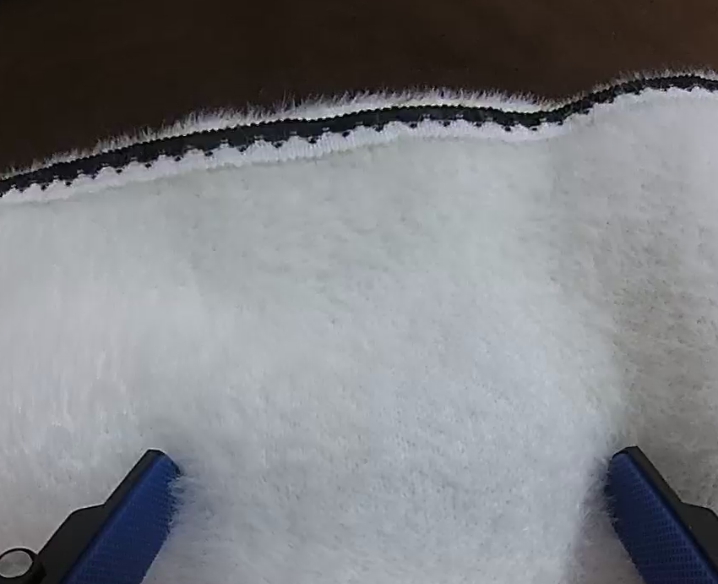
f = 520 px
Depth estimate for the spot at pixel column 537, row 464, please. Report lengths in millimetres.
105 mm.
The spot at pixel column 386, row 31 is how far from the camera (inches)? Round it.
9 in.
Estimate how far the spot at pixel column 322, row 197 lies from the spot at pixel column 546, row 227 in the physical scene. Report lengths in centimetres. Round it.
6 cm.
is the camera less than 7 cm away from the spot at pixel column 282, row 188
No.
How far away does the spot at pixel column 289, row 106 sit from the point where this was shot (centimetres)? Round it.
19 cm.
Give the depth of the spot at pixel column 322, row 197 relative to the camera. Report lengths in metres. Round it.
0.14 m.
